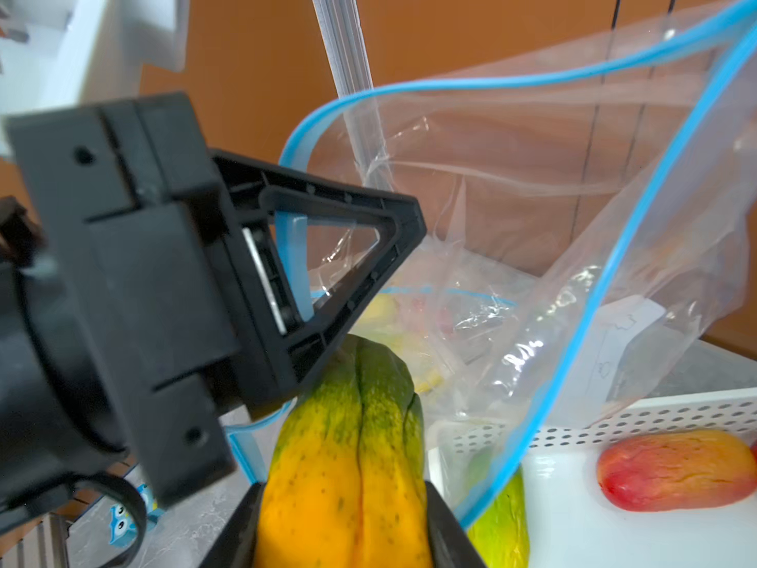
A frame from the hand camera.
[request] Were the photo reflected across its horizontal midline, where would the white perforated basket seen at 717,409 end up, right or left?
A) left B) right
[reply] B
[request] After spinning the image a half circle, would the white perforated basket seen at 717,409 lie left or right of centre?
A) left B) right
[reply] A
